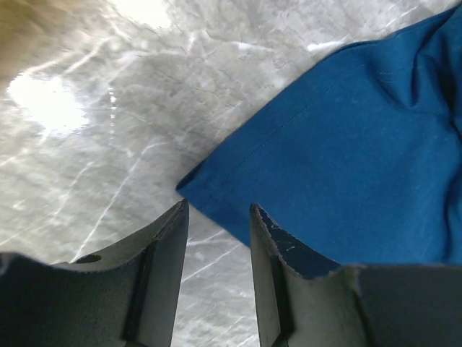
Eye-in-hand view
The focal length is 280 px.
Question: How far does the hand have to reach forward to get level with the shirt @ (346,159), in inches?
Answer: 2.4

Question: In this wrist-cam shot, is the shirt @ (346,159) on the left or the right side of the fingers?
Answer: right

